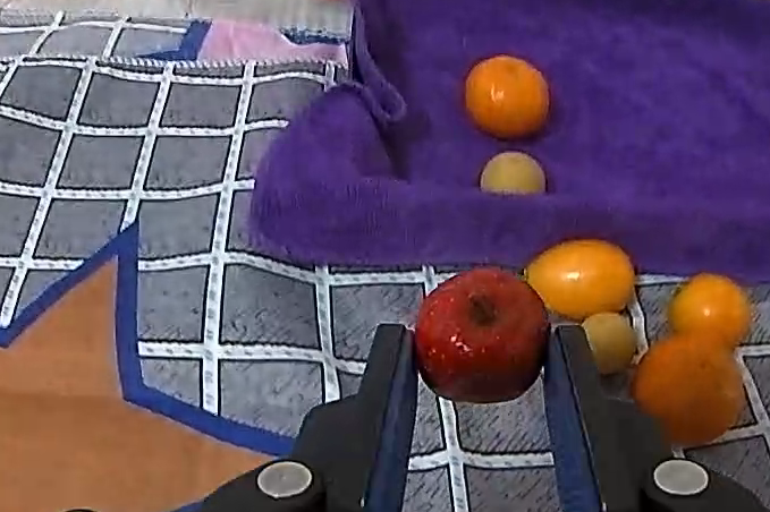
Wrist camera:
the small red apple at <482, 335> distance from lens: 11.3 centimeters
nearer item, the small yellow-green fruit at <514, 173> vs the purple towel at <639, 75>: The small yellow-green fruit
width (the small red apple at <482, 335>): 2.3 centimeters
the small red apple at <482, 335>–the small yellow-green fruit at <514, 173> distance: 18.0 centimeters
